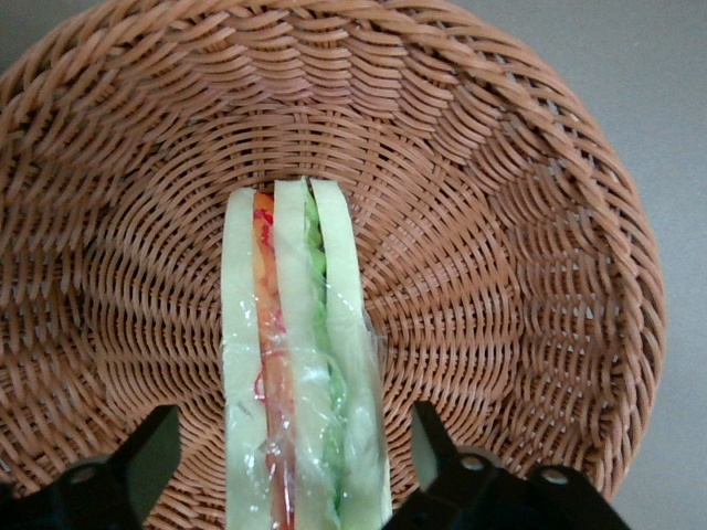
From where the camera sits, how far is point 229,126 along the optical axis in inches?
7.40

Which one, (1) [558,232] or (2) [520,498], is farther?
(1) [558,232]

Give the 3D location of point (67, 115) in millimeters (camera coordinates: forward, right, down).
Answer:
(159, -108, -58)

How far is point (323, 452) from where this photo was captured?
132 millimetres

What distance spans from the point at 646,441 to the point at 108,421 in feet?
0.959

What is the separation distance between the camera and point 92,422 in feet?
0.720

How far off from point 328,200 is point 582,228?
3.84 inches

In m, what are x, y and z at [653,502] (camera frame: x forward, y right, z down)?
(0.245, 0.170, 0.133)

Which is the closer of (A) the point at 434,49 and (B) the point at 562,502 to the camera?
(B) the point at 562,502

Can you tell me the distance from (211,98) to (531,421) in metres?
0.207

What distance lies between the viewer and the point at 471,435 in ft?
0.735

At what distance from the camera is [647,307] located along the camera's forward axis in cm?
16.1

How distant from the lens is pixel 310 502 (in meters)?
0.130

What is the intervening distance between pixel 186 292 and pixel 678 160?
0.244 m

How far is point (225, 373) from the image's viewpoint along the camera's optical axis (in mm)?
135

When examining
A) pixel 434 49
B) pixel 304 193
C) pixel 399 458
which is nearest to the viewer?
pixel 434 49

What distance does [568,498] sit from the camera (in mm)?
94

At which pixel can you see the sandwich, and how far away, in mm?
[301,363], 136 mm
